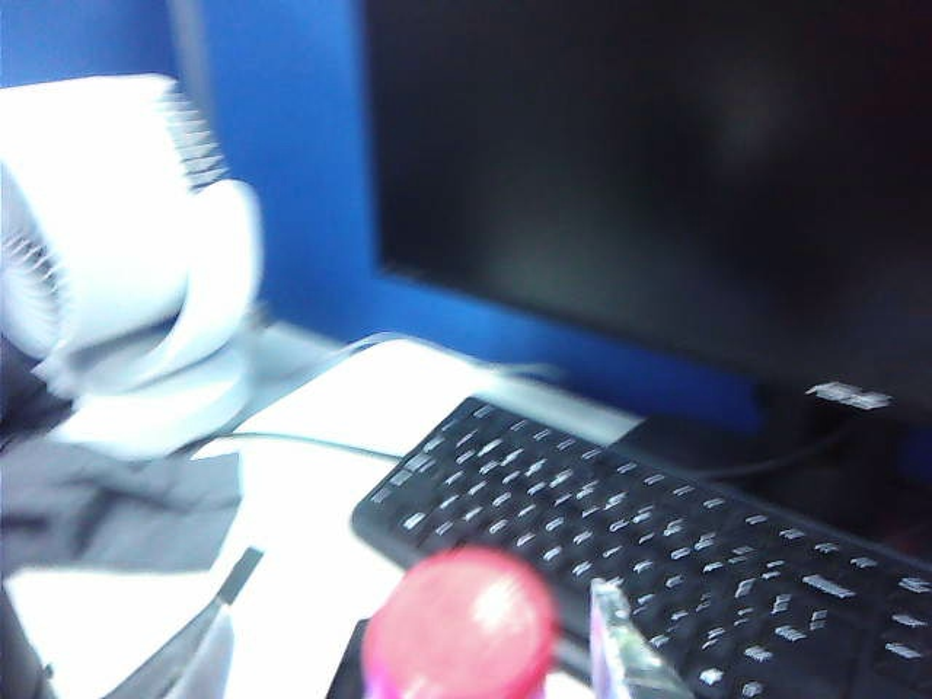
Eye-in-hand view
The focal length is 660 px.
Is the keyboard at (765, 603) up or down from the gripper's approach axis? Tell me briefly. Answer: Go down.
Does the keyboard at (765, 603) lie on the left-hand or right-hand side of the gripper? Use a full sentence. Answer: Aligning the TCP with the keyboard requires a shift to the right.
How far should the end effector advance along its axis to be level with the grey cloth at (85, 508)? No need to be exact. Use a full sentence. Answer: The remaining forward travel before the fingers are even with the grey cloth at (85, 508) is 23 cm.
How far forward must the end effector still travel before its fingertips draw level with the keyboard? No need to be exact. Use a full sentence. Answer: The fingertips would draw level with the keyboard after a forward move of 17 cm.
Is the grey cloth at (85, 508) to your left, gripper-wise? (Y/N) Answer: Y.
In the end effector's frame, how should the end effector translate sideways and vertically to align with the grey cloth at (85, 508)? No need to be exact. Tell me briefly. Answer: You'd move 24 cm to the left and 22 cm down.
